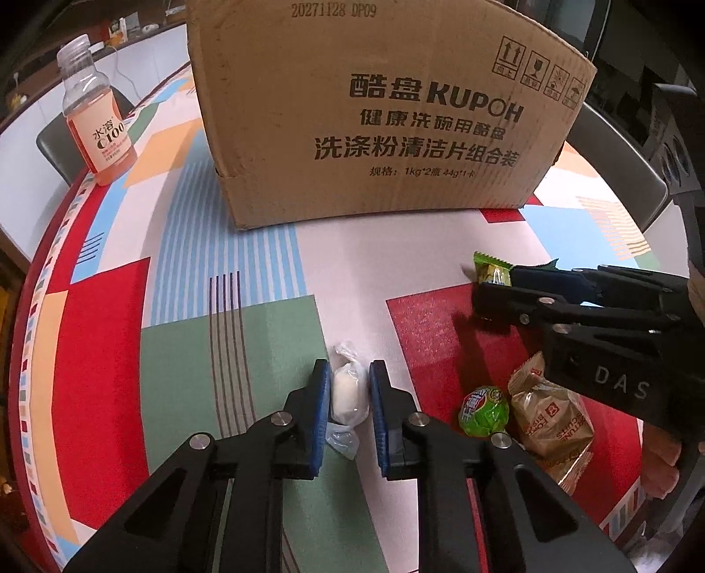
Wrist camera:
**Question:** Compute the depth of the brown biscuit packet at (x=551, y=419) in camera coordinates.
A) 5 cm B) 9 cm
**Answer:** B

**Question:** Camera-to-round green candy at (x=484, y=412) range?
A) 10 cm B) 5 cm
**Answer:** A

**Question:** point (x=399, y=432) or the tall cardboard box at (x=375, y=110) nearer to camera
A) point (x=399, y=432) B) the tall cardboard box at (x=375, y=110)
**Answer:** A

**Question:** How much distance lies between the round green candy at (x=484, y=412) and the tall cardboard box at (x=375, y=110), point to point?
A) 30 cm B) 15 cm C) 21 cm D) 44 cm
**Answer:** B

